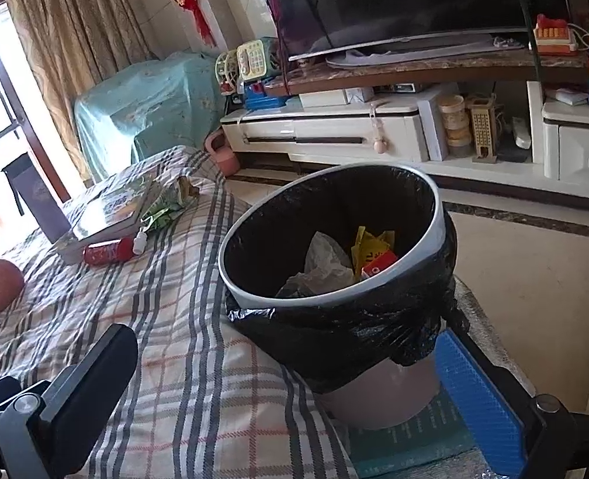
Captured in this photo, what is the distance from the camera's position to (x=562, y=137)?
740 mm

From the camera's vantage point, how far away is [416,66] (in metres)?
0.98

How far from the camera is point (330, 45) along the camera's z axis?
1.35 m

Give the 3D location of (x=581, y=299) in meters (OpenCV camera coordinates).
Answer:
(0.660, 0.146, 0.624)

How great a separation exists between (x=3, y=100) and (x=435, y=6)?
406.3 centimetres

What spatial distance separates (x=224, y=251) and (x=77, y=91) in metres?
2.58

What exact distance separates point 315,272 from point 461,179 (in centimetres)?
92.1

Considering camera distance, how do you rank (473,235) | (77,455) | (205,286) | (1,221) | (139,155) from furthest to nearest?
(1,221)
(139,155)
(473,235)
(205,286)
(77,455)

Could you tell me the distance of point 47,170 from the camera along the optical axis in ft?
7.29

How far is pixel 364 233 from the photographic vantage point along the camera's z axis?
0.36 meters

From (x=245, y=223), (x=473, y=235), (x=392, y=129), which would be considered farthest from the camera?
(x=392, y=129)

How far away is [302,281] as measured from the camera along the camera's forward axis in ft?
1.26

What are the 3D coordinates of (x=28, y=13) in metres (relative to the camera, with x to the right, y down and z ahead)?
(-1.868, -1.566, 1.626)

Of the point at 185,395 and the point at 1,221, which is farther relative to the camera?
the point at 1,221

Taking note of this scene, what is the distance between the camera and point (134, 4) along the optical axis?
2.21 meters

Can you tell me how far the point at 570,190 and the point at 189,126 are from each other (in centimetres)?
174.6

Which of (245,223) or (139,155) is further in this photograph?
(139,155)

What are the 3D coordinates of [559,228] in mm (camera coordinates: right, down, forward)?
(753, -22, 820)

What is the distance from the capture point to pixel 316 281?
14.88 inches

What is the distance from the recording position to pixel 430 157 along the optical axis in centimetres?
114.3

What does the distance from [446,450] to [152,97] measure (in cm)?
206.0

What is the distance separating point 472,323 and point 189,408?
1.494ft

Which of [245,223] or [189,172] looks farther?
[189,172]
